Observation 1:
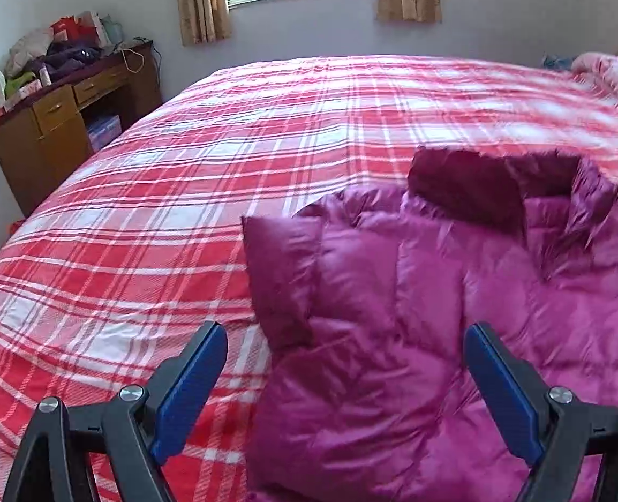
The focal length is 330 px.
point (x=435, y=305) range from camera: 18.9 cm.
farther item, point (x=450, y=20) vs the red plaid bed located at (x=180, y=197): Point (x=450, y=20).
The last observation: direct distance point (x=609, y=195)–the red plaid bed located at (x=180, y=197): 45.3 cm.
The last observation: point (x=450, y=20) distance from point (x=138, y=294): 202.5 cm.
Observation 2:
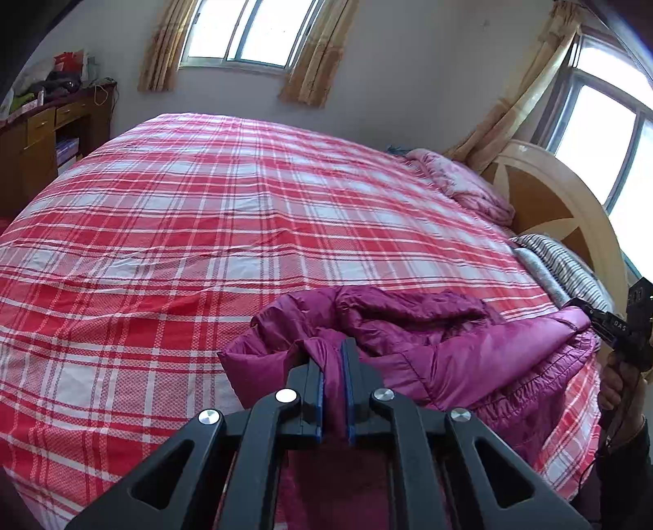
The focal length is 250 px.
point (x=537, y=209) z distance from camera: 87.8 cm.
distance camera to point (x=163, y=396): 16.9 cm.
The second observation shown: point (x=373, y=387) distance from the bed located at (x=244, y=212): 39.1 cm.
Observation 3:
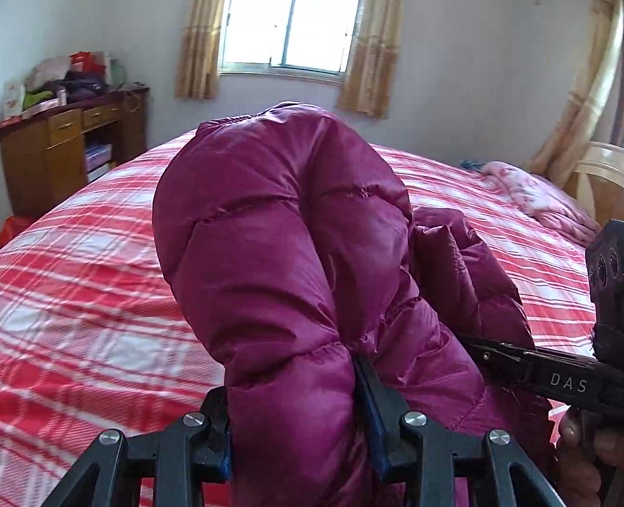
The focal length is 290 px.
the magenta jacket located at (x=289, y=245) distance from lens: 10.0 cm.
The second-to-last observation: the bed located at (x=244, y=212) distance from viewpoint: 40.3 cm.
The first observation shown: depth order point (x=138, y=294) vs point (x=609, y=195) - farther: Point (x=138, y=294).
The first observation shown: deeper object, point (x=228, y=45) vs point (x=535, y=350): Point (x=228, y=45).
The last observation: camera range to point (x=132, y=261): 30.9 cm.
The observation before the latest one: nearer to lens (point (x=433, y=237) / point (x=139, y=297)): Point (x=139, y=297).
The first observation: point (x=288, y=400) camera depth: 15.5 cm.
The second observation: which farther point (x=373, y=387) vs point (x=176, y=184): Point (x=176, y=184).
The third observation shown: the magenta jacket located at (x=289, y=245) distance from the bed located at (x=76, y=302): 27.9 cm.
